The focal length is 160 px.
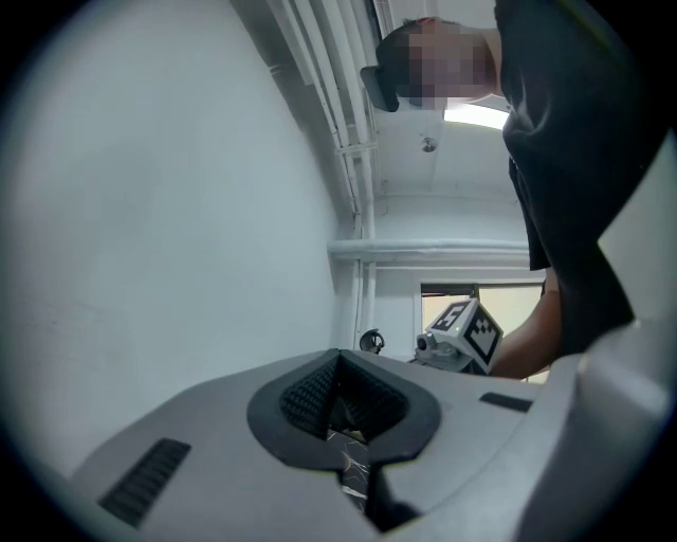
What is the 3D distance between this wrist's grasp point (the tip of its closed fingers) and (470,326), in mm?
139

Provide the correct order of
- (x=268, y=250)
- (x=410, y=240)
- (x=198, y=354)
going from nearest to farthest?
(x=198, y=354), (x=268, y=250), (x=410, y=240)

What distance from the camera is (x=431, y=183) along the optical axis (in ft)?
7.193

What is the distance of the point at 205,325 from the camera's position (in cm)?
51.6

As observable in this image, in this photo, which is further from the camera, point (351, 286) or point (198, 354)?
point (351, 286)

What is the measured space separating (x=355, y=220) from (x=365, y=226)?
238 mm

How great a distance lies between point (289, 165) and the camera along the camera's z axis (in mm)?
1052

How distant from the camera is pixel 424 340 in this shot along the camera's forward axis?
0.633 feet

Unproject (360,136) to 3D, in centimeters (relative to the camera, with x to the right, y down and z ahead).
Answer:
(20.1, -129.7, 123.0)

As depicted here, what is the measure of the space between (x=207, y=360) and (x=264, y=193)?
2.977 feet

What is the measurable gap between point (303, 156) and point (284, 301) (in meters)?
1.255

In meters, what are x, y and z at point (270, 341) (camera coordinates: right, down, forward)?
(-0.433, 0.432, 0.922)

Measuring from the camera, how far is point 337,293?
2.203 m

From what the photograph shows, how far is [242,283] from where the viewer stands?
0.728m

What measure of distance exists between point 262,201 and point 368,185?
1.427m

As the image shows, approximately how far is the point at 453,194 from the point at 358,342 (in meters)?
2.783

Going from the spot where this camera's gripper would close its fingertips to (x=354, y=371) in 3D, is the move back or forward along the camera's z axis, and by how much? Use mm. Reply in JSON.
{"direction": "back", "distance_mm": 26}

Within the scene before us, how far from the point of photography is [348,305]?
2.126 meters

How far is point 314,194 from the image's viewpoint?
151.7 centimetres

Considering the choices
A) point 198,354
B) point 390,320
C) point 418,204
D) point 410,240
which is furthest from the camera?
point 418,204

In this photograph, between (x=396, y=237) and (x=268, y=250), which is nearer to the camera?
(x=268, y=250)

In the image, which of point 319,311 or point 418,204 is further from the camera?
point 418,204

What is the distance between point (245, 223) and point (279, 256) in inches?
13.36

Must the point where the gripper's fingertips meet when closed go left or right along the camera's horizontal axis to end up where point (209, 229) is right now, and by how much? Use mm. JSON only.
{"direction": "left", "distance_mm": 532}

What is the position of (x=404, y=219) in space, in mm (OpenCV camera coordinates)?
(956, -779, 2165)

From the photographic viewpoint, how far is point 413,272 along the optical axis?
6.976ft

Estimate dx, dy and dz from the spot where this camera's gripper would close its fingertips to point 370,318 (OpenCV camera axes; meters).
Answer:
(0.376, 0.488, 1.753)
